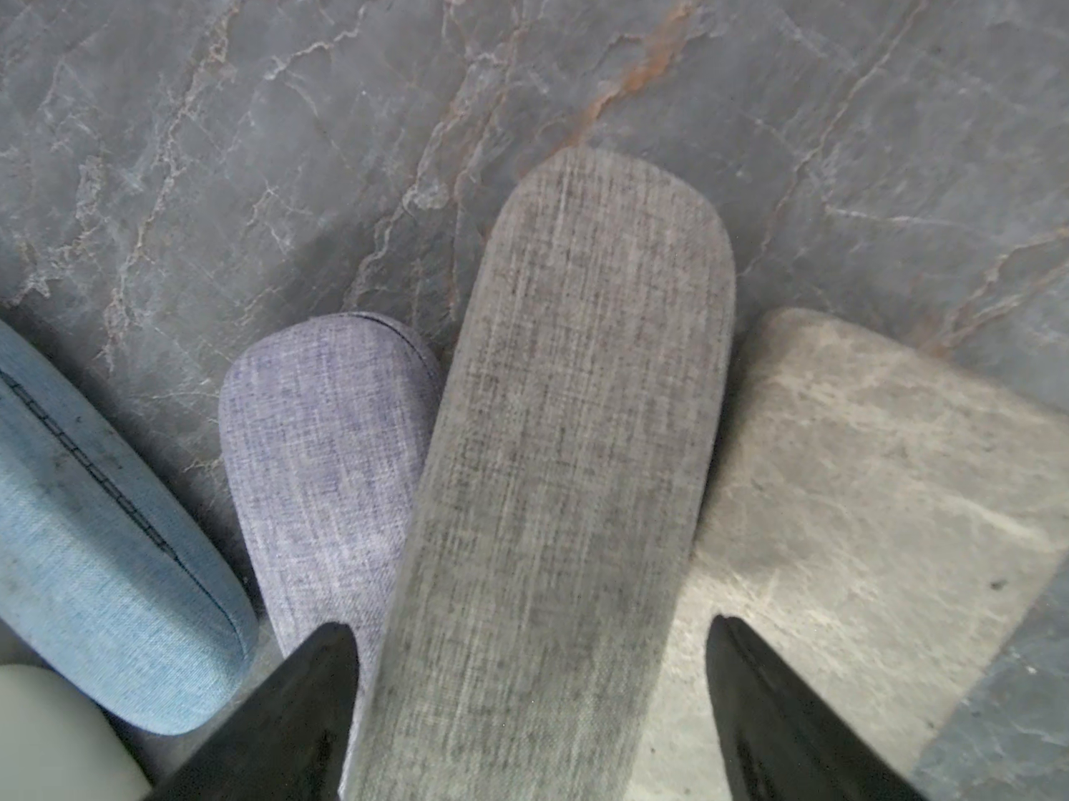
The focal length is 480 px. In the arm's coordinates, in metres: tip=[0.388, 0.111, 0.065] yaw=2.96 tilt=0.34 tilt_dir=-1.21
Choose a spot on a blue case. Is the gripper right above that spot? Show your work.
Blue case: pixel (23, 486)
Where the gripper would land: (535, 645)
Gap right in the image ~ -0.157 m
Gap up in the image ~ 0.010 m
Image right, in the arm's axes = (cos(yaw), sin(yaw)) = (cos(2.96), sin(2.96)) = (-0.984, 0.181)
Image up, in the arm's axes = (-sin(yaw), cos(yaw)) = (-0.181, -0.984)
Move = gap right * image right + gap up * image up = -0.157 * (-0.984, 0.181) + 0.010 * (-0.181, -0.984) = (0.153, -0.038) m
Goal = tip + move = (0.388, 0.111) + (0.153, -0.038) = (0.541, 0.073) m
Length of the move = sqrt(0.153**2 + (-0.038)**2) = 0.158 m
Lined up (within 0.02 m)? 0.158 >= 0.02, so no
